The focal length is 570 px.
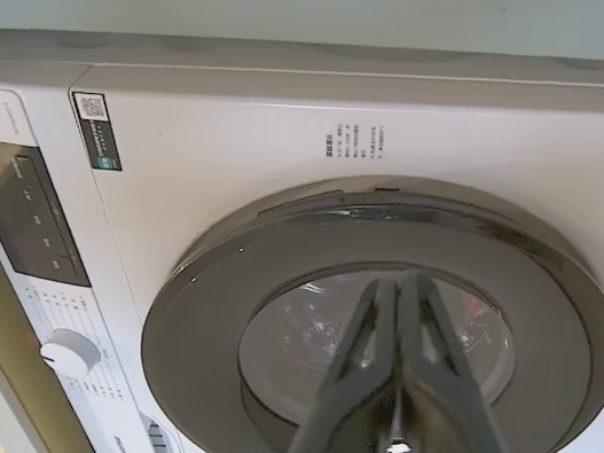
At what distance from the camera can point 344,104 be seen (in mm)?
419

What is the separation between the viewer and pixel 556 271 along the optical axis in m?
0.45

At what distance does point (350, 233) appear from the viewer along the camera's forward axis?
1.531ft

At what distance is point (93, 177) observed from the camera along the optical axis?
507 mm

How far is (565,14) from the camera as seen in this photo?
0.36 m

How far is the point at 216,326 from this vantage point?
1.854ft

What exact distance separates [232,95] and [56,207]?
214 millimetres

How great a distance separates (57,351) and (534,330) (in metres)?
0.50

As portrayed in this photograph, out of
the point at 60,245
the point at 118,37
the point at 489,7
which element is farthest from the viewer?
the point at 60,245

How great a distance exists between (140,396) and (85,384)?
0.217 feet

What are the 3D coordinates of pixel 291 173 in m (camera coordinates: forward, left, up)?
(0.464, 0.007, 0.042)

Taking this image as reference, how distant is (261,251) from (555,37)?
287mm

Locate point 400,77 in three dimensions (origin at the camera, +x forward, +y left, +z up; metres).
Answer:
(0.419, -0.076, 0.114)

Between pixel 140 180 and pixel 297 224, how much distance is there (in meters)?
0.14

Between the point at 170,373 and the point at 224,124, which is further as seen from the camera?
the point at 170,373

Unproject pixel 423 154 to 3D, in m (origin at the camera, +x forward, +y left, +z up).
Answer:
(0.437, -0.097, 0.057)

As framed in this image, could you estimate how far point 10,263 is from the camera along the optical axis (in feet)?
1.98

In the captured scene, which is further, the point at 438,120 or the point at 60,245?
the point at 60,245

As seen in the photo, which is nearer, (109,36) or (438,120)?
(438,120)

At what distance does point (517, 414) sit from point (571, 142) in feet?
1.12

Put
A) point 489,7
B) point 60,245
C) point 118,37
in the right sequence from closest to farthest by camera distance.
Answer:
point 489,7
point 118,37
point 60,245

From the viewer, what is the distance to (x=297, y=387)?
25.70 inches

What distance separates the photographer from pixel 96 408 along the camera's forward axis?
2.406 feet
